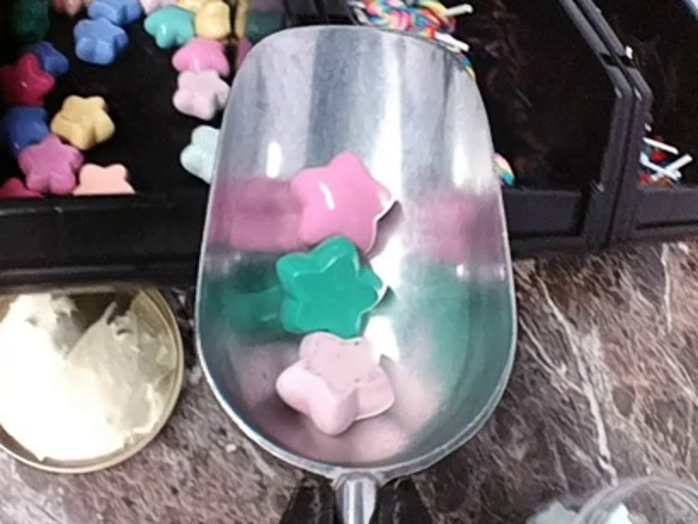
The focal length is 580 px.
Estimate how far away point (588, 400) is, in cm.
24.8
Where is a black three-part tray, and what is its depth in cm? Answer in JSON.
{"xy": [593, 50], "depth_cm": 21.0}
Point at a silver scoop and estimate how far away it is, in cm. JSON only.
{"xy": [385, 97], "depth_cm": 13.4}
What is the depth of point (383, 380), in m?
0.11
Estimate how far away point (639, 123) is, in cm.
20.5
